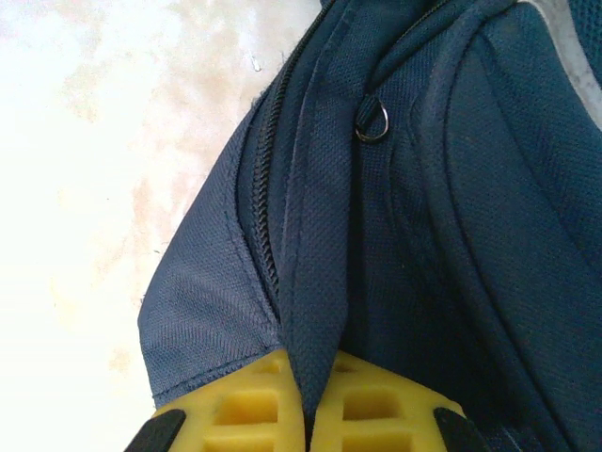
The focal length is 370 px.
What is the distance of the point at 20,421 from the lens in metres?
0.129

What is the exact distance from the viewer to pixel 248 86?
6.55 inches

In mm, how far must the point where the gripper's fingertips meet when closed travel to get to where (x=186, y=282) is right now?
42

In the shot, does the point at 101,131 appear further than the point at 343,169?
Yes

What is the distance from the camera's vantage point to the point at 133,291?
5.63 inches

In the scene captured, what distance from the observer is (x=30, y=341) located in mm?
133

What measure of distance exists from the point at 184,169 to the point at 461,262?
0.367ft

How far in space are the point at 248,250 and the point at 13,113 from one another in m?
0.119

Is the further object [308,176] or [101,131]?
[101,131]

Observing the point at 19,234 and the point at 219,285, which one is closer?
the point at 219,285

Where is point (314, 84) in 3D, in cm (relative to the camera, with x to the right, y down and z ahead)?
(0.4, -4.1, 10.4)

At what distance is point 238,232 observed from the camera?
0.099 m

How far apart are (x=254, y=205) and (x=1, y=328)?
0.362 ft

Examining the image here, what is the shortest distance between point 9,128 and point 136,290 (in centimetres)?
7.9

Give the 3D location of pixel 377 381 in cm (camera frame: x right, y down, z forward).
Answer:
(1.5, 3.0, 7.3)

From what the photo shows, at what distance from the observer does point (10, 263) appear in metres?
0.135

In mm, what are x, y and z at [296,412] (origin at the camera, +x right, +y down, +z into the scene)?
(-1, 31, 63)

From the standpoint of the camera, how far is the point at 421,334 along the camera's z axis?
0.384ft

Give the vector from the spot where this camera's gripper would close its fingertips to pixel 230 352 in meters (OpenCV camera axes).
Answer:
(-0.019, -0.003, 0.005)

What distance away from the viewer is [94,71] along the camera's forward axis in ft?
0.497

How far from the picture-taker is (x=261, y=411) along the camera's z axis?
0.072 meters

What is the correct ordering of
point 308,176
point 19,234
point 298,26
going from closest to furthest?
point 308,176, point 19,234, point 298,26

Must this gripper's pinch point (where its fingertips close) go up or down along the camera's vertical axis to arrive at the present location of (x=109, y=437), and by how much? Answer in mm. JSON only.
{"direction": "down", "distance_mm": 41}

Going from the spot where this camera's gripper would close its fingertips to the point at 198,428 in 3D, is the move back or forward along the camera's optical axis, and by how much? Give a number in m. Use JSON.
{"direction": "back", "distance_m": 0.035}

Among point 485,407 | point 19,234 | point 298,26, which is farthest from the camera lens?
point 298,26

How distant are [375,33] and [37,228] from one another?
0.141 metres

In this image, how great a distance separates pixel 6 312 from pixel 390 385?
13.9 centimetres
